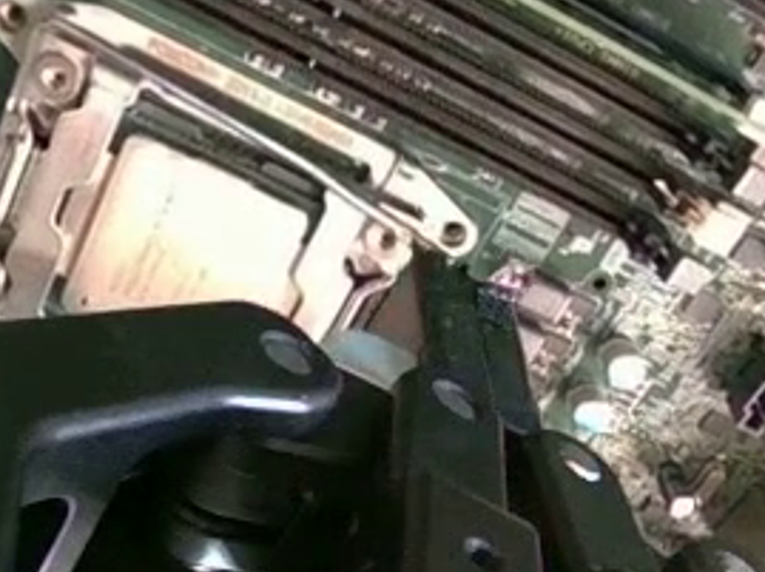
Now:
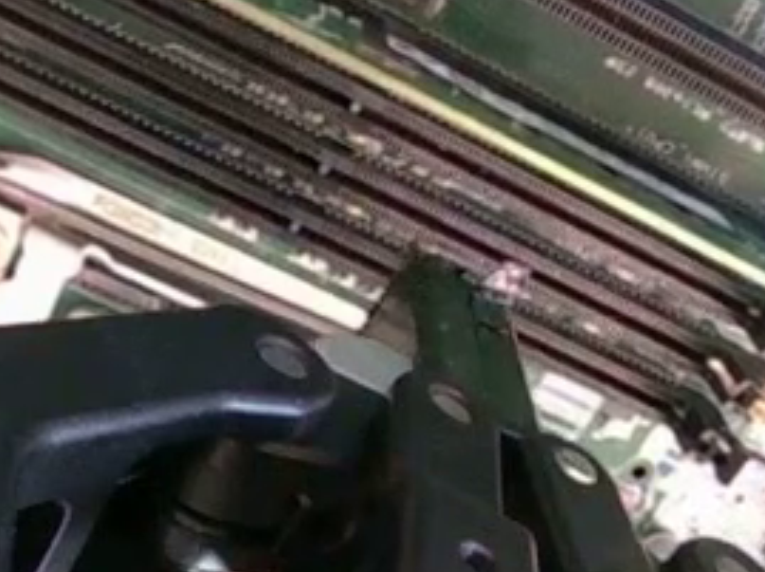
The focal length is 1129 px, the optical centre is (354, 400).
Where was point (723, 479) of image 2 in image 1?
[663, 278]
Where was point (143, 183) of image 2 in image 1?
[189, 27]
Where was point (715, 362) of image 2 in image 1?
[660, 183]
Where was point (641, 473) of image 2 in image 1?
[601, 285]
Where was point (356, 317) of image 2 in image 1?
[363, 144]
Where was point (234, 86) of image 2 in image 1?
out of view
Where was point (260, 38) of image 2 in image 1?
out of view
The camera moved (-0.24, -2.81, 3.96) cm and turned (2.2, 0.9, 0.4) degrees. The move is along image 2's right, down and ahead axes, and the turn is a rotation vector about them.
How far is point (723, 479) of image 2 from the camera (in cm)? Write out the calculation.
In image 1: (663, 278)
Lens distortion: small
With the camera's turn undone = (663, 278) rotated by (-2.2, -0.9, -0.4) degrees = (642, 320)
Shift in y = 320 - 479 = -159 px
Pixels from centre = 320 - 400 = -80 px
Depth = (focal length * move down - pixels from centre * move ahead) / shift = (1129 * (-2.81) - (-80) * 3.96) / (-159) = (-3172.49 - (-316.8)) / (-159) = -2855.69 / (-159) = 18.0 cm
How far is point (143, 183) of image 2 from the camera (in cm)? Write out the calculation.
In image 1: (189, 27)
Lens distortion: small
With the camera's turn undone = (189, 27) rotated by (-2.2, -0.9, -0.4) degrees = (170, 75)
Shift in y = 75 - 183 = -108 px
Pixels from centre = 75 - 400 = -325 px
Depth = (focal length * move down - pixels from centre * move ahead) / shift = (1129 * (-2.81) - (-325) * 3.96) / (-108) = (-3172.49 - (-1287)) / (-108) = -1885.49 / (-108) = 17.5 cm
